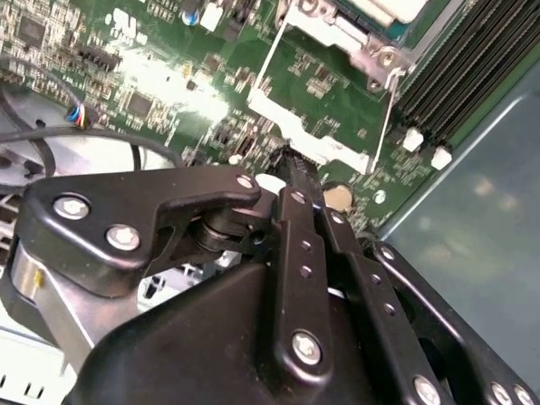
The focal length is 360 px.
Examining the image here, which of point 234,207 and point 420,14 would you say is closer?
point 234,207

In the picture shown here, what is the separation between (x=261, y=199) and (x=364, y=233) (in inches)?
5.00

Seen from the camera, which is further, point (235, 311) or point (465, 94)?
point (465, 94)

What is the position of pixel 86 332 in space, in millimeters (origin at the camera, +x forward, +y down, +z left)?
(64, 23, 33)

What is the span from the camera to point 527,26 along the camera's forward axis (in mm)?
171

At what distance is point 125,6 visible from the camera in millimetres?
166

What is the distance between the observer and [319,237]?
0.346 feet

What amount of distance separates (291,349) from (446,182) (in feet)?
0.574

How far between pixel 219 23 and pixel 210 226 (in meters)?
0.096

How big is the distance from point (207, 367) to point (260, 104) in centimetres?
14.9

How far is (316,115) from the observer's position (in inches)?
7.69

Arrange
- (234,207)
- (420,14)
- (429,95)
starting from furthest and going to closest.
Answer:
(429,95)
(420,14)
(234,207)

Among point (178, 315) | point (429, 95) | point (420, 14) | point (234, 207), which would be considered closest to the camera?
point (178, 315)

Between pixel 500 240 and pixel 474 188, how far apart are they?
0.118ft

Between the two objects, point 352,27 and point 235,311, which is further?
point 352,27

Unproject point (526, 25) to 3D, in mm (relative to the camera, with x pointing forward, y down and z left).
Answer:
(171, -85, -123)

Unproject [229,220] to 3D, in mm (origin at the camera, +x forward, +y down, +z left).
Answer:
(112, 6, 13)

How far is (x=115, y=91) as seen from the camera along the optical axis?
187mm

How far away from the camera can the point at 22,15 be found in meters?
0.167

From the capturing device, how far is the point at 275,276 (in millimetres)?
82

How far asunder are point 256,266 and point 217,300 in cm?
1.8

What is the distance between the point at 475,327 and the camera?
0.150 meters

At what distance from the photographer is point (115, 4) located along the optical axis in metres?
0.166
